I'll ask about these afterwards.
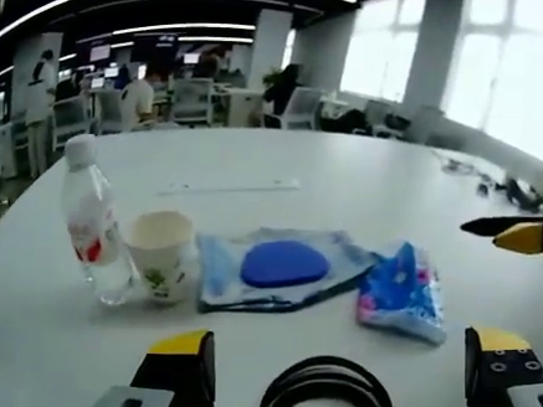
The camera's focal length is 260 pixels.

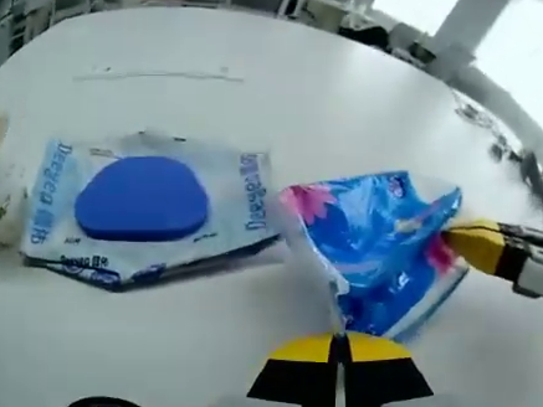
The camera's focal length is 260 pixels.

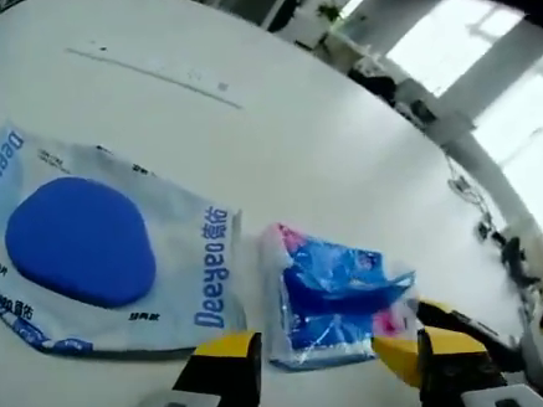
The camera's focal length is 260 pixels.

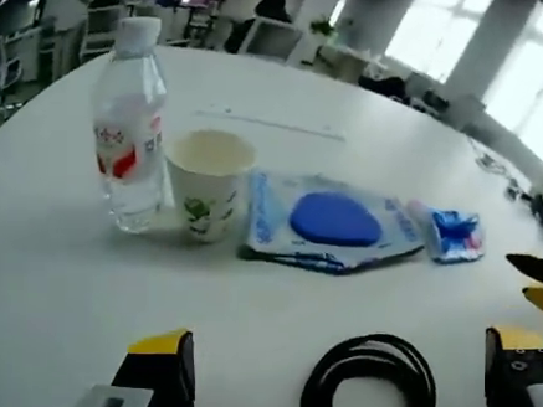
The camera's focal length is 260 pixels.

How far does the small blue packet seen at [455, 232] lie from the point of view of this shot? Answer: 32.0 centimeters
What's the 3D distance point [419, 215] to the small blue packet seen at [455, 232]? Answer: 7.8 centimeters
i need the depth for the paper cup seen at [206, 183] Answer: 18.7 centimeters
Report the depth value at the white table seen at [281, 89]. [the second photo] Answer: 37.0 centimeters
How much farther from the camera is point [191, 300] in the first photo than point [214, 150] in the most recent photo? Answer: 5.2 centimeters
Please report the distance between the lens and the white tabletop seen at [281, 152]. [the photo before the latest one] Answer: 30.4 centimeters
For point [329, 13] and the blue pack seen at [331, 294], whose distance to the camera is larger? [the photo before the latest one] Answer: Point [329, 13]
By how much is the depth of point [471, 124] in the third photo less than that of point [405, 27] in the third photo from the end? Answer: 57.8 centimeters
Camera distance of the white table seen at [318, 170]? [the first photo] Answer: 67.0 centimeters
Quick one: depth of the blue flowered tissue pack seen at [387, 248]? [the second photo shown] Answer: 12.6 centimeters
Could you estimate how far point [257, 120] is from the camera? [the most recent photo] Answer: 45.8 centimeters
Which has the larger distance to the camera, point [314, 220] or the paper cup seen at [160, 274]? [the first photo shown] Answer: Point [314, 220]
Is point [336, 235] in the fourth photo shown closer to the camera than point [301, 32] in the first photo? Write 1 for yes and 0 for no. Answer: 1
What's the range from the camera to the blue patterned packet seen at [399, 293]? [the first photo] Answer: 26.2 centimeters
